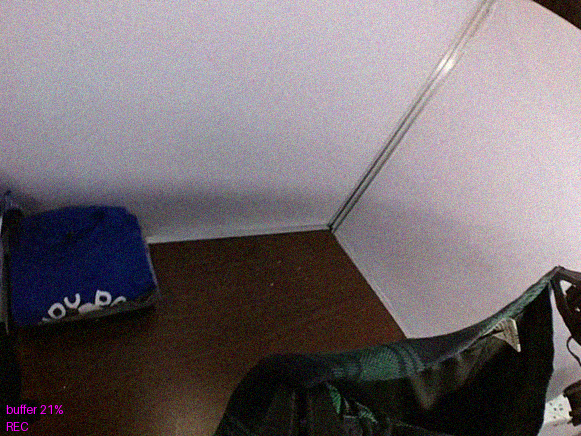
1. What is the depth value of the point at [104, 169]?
The camera is 490 mm from the point at [104, 169].
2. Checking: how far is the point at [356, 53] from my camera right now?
The point at [356, 53] sits about 596 mm away.
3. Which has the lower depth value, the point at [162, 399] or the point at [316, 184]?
The closer one is the point at [162, 399].
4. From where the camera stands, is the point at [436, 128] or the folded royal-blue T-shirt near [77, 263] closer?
The nearer one is the folded royal-blue T-shirt near [77, 263].
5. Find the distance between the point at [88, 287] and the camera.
Looks like 407 mm.
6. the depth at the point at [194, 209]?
That's 690 mm.
